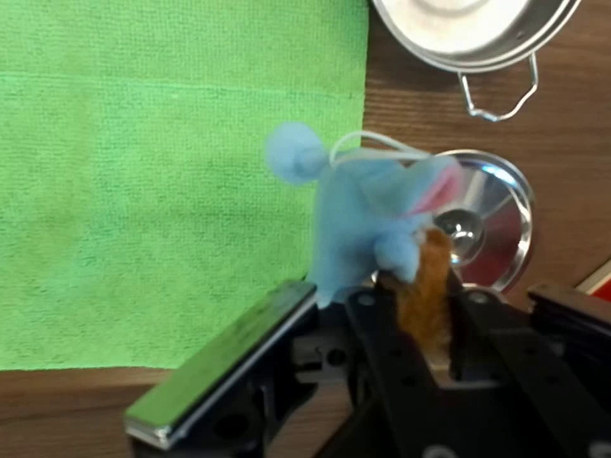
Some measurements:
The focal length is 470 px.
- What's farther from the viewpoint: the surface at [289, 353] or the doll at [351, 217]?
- The doll at [351, 217]
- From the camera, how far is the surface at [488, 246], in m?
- About 0.281 m
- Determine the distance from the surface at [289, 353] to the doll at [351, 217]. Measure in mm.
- About 53 mm
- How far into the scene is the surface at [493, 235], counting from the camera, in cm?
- About 27.9 cm
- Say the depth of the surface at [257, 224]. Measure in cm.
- About 26.1 cm
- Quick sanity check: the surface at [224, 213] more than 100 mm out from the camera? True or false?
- True
